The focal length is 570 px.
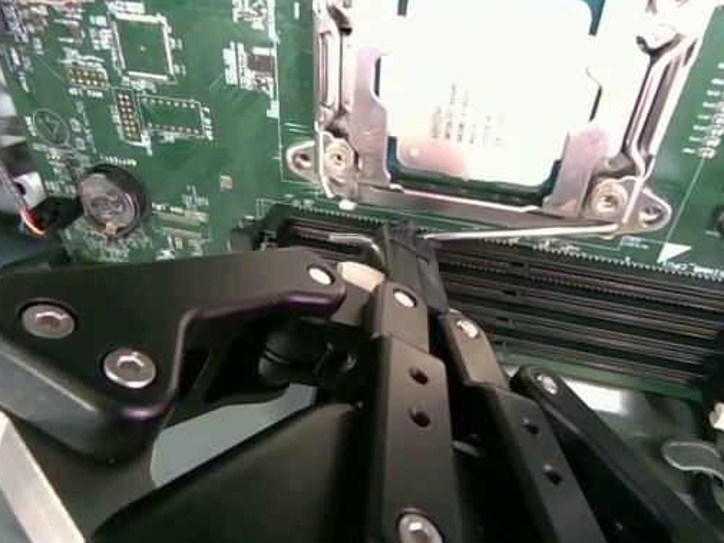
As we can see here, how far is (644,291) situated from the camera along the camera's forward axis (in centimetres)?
15.8

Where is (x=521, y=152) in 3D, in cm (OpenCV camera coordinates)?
(3.8, -2.8, 13.7)

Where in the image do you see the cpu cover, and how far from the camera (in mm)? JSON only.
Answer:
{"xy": [346, 111], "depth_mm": 144}

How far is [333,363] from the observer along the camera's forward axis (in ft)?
0.373

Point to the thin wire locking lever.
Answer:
[529, 229]

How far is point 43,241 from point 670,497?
0.750 feet

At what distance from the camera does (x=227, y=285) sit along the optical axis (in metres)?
0.097

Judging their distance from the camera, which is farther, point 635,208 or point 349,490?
point 635,208

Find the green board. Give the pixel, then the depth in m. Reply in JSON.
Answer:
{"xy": [171, 83], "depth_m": 0.160}

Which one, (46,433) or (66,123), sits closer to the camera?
(46,433)

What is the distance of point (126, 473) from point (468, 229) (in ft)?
0.381

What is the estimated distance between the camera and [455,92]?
0.436 feet

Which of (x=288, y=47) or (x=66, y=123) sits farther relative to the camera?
(x=66, y=123)

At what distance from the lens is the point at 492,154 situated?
0.456 ft

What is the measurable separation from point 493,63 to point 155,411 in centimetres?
10.2

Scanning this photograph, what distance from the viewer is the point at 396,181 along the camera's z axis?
0.154 meters

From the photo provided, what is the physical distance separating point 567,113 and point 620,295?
2.34 inches

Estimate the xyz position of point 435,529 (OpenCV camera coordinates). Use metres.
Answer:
(0.008, 0.030, 0.064)

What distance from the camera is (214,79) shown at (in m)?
0.156

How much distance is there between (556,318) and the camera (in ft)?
0.561
